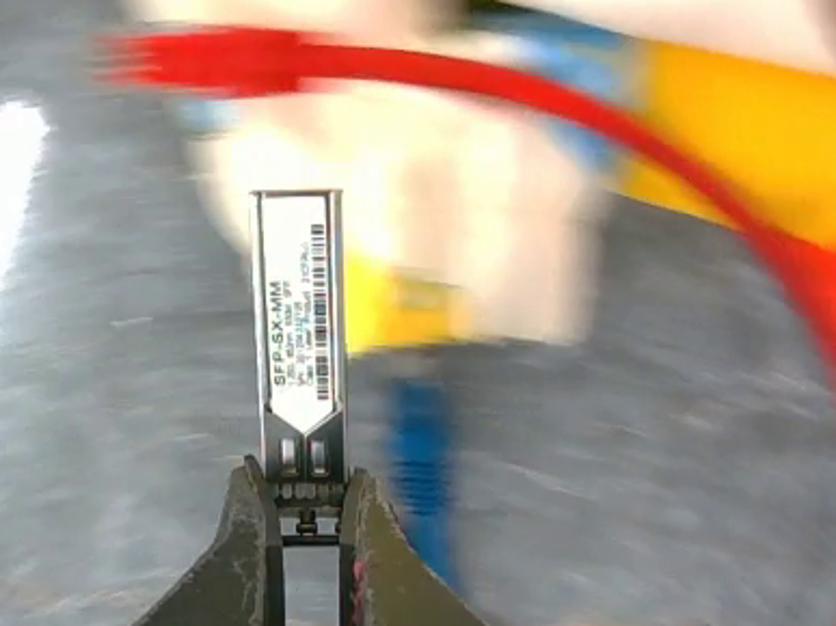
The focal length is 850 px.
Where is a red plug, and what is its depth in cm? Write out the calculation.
Position in the image: (212, 61)
Edges: (201, 29), (201, 93)
Span in the image = 93 − 29 = 64 px
Real span ≈ 1.1 cm
Distance = focal length × real span / span in the image = 850 × 1.1 / 64 = 14.6 cm
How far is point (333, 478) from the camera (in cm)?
13.1
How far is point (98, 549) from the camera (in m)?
0.235
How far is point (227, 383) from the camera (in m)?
0.221
